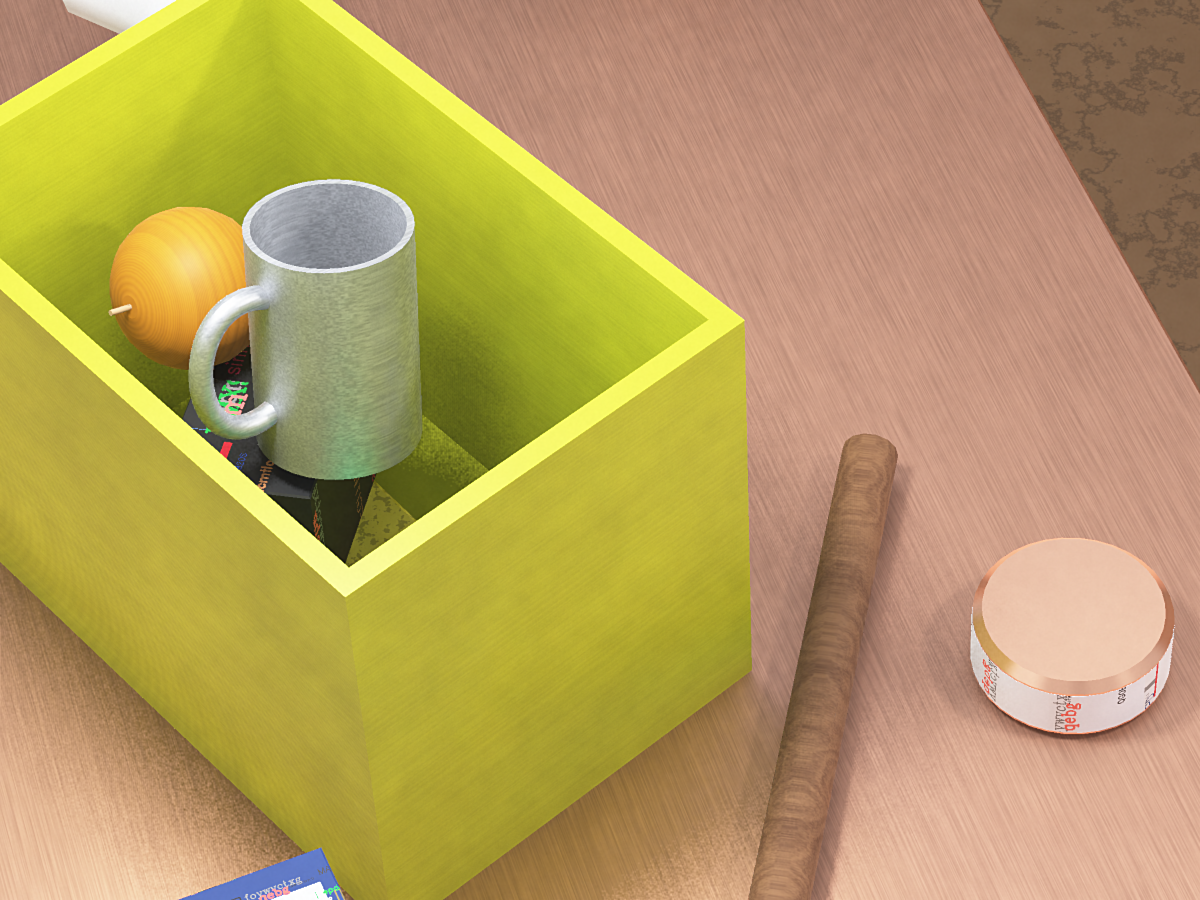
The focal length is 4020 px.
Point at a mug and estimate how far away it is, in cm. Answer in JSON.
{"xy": [323, 332], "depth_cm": 159.7}
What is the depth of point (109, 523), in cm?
163.4
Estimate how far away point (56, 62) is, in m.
1.989
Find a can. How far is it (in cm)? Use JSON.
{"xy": [1071, 635], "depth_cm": 168.1}
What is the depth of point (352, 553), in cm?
173.0
